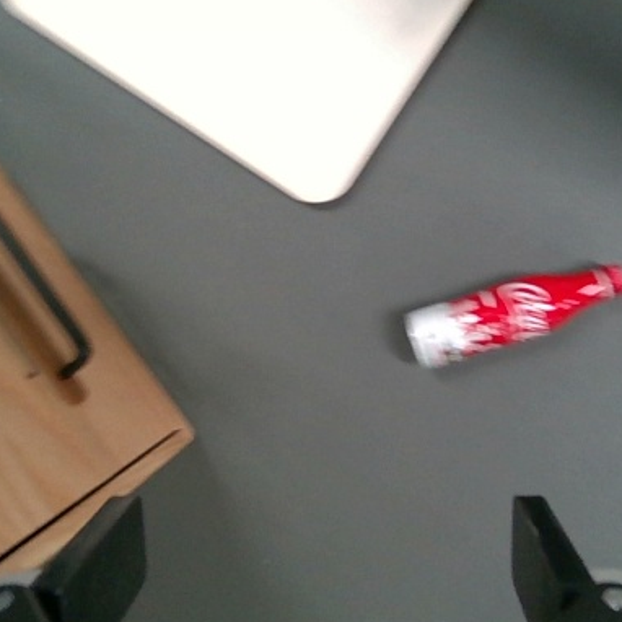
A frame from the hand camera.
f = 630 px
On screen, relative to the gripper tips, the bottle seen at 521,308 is higher.
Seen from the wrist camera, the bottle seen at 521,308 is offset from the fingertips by 15 cm right.
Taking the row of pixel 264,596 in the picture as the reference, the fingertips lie above it.
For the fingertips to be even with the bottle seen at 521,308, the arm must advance 39 cm.
